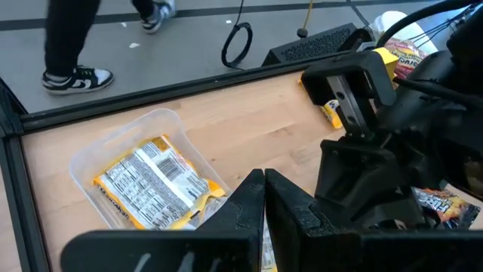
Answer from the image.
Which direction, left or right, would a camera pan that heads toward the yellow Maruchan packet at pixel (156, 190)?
left
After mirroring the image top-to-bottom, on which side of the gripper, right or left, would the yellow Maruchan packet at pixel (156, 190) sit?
left
